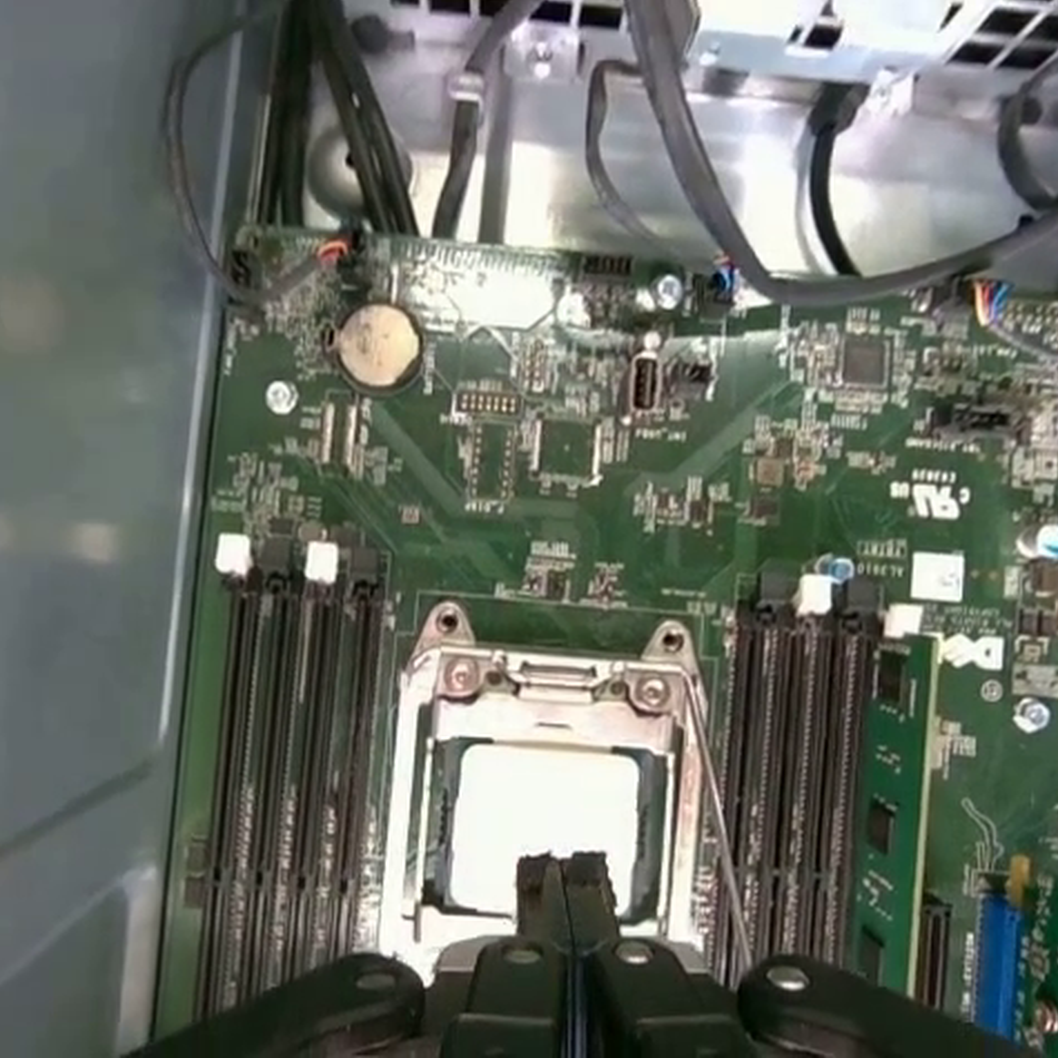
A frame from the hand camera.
If a plate must go to the right of both the round coin battery @ (384, 339) and the cpu in the image, which one must it go beside, the cpu or the round coin battery @ (384, 339)?
Options: the round coin battery | the cpu
the cpu
Suppose wrapping paper unrolled sideways across the frame reached the cpu first and the round coin battery @ (384, 339) second. Which edge, left or right, did it start at?
Options: right | left
right
Plotting raw top-origin pixel (x, y) centers on a standard y-up chart, which point sits nearer the chart's bottom, the cpu or the round coin battery @ (384, 339)?
Options: the cpu | the round coin battery
the round coin battery
